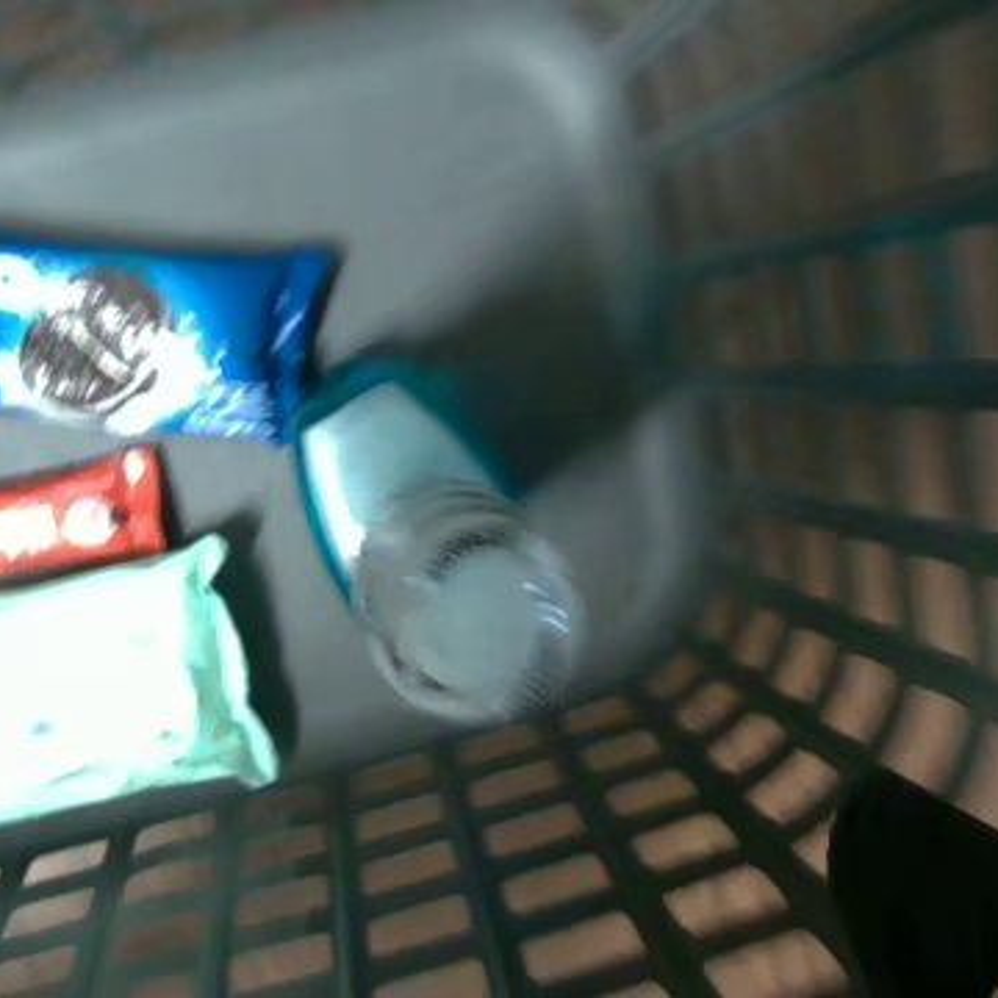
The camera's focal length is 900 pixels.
Question: Of the two upright gridlines in a rule-of-thirds overlay, which one, left or right, is more distant from the blue Oreo pack?
Answer: right

Question: The mint-green packet at (56, 683) never gets reached by a sideways scan starting at the image centre if the scan goes which way, right or left?
Answer: right

